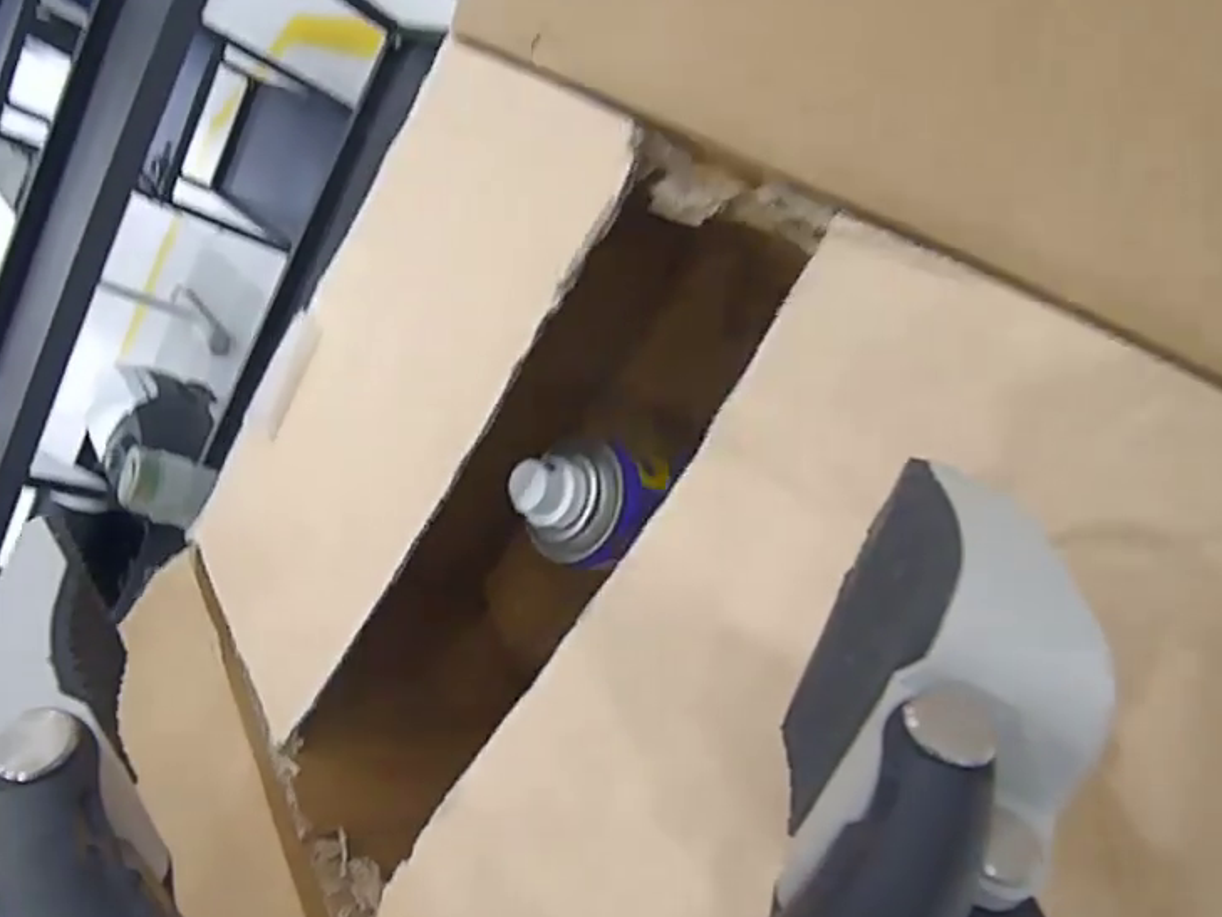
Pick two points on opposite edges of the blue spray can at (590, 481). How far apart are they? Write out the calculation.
Physical size ≈ 4.5 cm
Opposite edges: (542, 554), (618, 439)
Size in pixels = √((618 − 542)² + (554 − 439)²) = 138 px
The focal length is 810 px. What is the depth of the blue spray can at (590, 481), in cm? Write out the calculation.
Distance from the camera = focal length × physical size / size in pixels = 810 × 4.5 / 138 = 26.4 cm
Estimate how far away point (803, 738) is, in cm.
8.8
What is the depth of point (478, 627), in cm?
39.8
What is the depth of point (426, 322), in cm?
24.6
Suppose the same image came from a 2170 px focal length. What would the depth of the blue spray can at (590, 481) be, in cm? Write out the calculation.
Distance from the camera = focal length × physical size / size in pixels = 2170 × 4.5 / 138 = 70.8 cm
